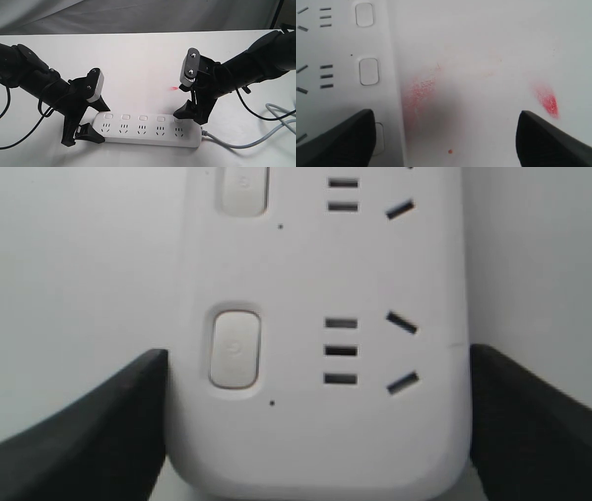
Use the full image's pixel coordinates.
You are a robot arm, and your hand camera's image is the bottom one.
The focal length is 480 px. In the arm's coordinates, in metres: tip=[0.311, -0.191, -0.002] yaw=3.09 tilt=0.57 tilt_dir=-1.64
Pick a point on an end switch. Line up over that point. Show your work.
End switch: pixel (235, 348)
Going straight down, the gripper lands at: (318, 399)
Offset right in the picture ≈ -0.018 m
Offset up in the picture ≈ 0.012 m
Picture right, in the arm's axes = (cos(yaw), sin(yaw)) = (cos(3.09), sin(3.09)) = (-0.999, 0.052)
Picture up, in the arm's axes = (-sin(yaw), cos(yaw)) = (-0.052, -0.999)
Move = offset right * picture right + offset up * picture up = -0.018 * (-0.999, 0.052) + 0.012 * (-0.052, -0.999) = (0.017, -0.013) m
Goal = tip + move = (0.311, -0.191) + (0.017, -0.013) = (0.328, -0.204) m
Length of the move = sqrt(0.017^2 + (-0.013)^2) = 0.021 m
Already lined up (within 0.02 m)? 0.021 >= 0.02, so no
